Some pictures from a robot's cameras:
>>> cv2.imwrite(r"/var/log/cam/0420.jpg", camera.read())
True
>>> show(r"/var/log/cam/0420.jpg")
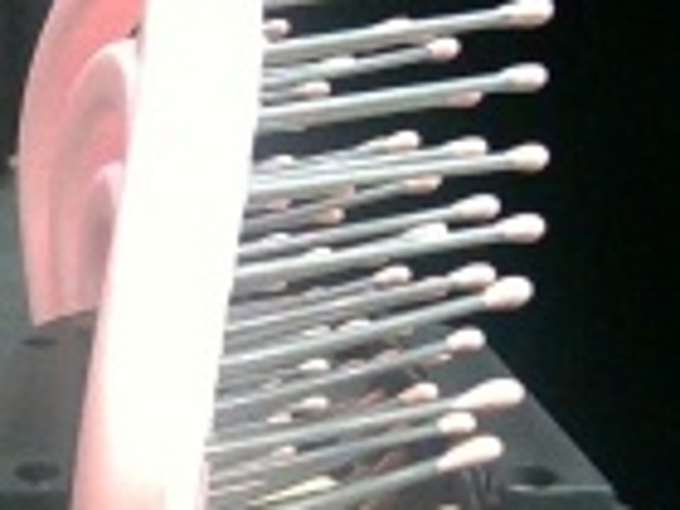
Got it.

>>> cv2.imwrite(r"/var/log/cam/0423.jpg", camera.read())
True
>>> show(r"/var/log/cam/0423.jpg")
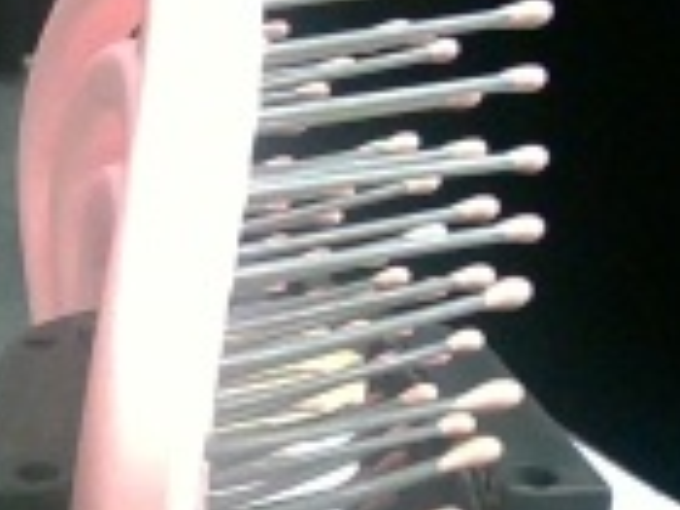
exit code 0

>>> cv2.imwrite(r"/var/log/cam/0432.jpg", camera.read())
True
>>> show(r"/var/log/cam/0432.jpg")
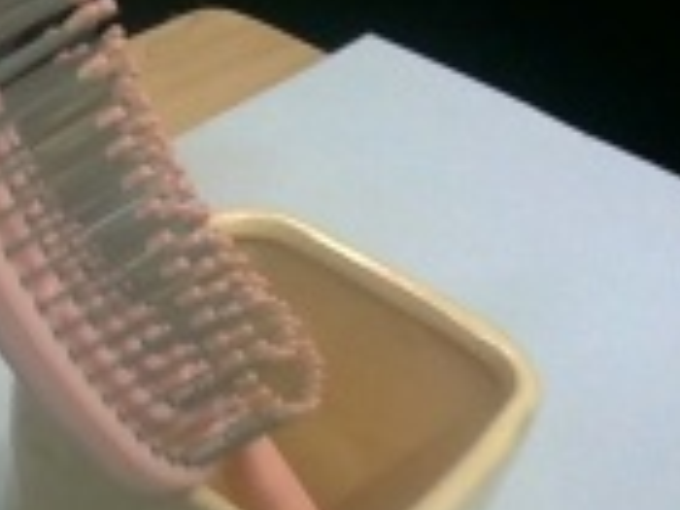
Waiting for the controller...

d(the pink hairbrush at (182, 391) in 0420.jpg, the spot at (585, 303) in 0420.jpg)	97.7cm
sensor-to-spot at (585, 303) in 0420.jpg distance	101.6cm
